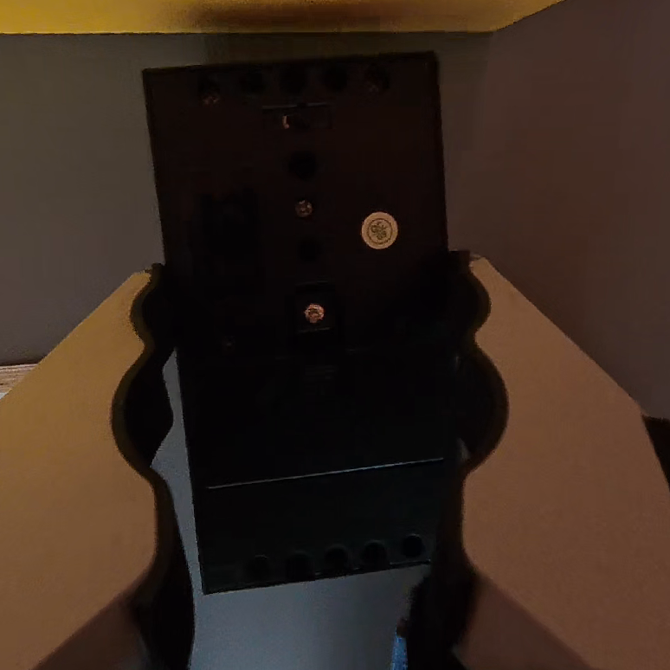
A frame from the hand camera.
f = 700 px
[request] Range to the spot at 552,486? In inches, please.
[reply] approx. 3.3 inches
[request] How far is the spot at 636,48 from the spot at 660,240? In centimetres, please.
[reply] approx. 4.9 centimetres
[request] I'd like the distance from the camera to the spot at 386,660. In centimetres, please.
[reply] approx. 18.8 centimetres
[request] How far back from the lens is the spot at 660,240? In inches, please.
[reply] approx. 7.2 inches
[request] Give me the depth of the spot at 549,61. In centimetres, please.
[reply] approx. 17.3 centimetres
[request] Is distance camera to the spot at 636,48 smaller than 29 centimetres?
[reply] yes
